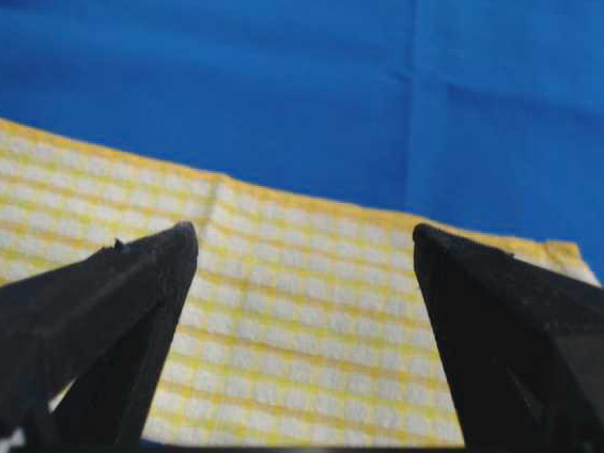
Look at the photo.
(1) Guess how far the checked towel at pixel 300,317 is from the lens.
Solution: Roughly 32 centimetres.
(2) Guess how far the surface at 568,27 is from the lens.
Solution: Roughly 45 centimetres.
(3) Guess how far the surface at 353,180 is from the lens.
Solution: Roughly 37 centimetres.
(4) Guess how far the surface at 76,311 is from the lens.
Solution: Roughly 10 centimetres.
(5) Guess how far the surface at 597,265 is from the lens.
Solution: Roughly 37 centimetres.
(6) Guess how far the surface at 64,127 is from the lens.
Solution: Roughly 36 centimetres.
